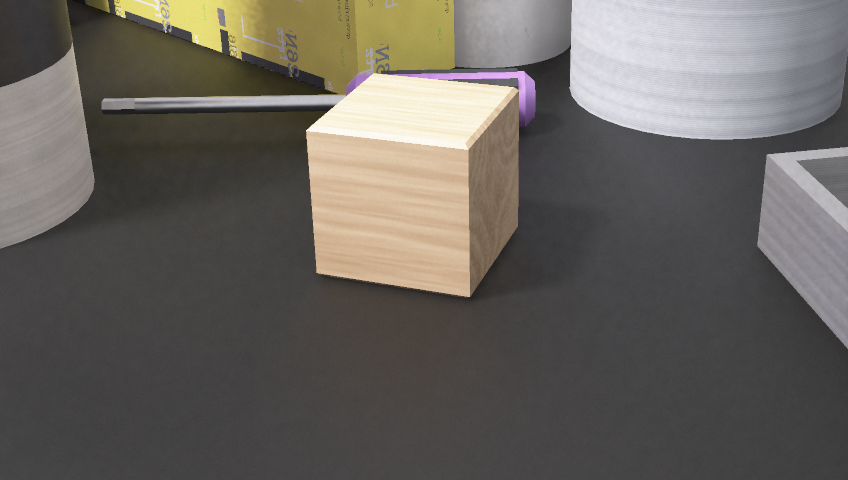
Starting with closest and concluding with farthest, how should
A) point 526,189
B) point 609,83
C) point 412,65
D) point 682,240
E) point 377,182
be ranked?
point 377,182
point 682,240
point 526,189
point 609,83
point 412,65

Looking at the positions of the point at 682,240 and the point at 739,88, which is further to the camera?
the point at 739,88

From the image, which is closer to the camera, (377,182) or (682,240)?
(377,182)

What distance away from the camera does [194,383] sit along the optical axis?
9.99 inches

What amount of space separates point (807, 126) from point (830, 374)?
0.133 meters

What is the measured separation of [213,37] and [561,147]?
5.80 inches

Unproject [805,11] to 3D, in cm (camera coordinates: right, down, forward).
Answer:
(10.5, -6.3, 34.7)

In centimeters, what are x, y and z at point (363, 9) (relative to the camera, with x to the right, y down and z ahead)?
(-1.8, -7.0, 38.3)

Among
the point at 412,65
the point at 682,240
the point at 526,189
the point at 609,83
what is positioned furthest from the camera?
the point at 412,65

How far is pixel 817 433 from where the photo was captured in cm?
23.3

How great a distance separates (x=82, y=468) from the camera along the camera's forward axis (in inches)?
9.04

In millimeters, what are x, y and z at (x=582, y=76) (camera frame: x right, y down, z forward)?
(48, -50, 382)

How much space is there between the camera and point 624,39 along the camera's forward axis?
0.360 metres

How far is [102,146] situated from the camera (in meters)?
0.368

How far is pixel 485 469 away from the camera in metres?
0.226

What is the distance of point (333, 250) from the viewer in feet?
0.944

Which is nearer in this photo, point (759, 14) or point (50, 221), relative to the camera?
point (50, 221)

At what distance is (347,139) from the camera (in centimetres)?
27.3

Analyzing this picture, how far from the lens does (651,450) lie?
230 mm

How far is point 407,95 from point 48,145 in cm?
9.3

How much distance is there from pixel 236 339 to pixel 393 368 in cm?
3.6

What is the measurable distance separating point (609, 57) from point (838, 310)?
12.9 centimetres

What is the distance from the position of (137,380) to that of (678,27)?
0.181 m
